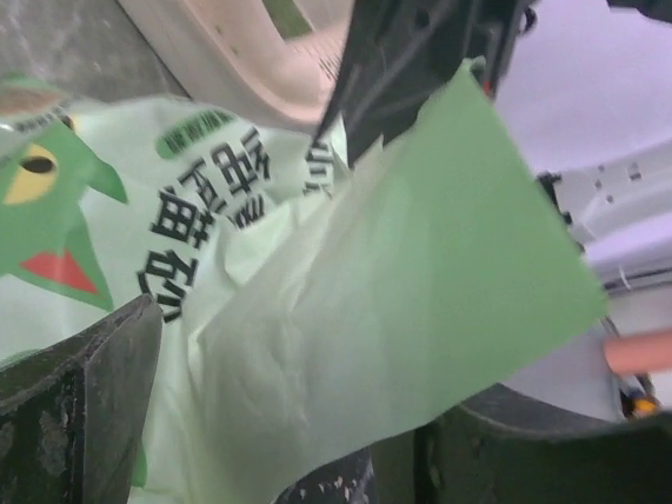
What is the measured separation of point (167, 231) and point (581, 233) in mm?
439

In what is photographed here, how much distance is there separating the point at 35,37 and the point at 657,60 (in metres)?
0.717

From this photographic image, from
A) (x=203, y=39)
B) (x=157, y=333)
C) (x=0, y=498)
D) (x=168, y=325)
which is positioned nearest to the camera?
(x=0, y=498)

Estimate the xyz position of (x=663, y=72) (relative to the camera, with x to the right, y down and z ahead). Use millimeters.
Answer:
(415, -230, 692)

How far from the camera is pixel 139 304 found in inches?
4.98

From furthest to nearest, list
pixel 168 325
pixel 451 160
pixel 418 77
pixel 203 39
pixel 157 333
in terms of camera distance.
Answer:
pixel 203 39 → pixel 418 77 → pixel 168 325 → pixel 157 333 → pixel 451 160

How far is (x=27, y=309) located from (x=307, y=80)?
27.9 cm

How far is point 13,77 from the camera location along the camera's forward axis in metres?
0.318

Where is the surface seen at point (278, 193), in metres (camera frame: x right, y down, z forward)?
(-0.029, -0.028, 0.245)

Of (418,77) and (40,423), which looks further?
(418,77)

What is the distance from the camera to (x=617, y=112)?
2.432ft

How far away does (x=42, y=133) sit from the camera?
0.187m

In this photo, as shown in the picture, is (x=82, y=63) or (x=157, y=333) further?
(x=82, y=63)

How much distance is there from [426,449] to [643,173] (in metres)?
0.489

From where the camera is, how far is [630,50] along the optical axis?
69.2cm

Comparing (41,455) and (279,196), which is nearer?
(41,455)

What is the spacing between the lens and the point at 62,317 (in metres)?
0.171

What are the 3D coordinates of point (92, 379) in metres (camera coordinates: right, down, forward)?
(-0.045, 0.023, 0.089)

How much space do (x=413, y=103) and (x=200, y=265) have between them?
0.127 m

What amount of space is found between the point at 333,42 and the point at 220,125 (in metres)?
0.261

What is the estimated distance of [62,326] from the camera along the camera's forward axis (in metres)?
0.170

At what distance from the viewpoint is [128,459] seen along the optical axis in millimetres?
112

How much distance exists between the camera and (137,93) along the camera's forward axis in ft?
1.267
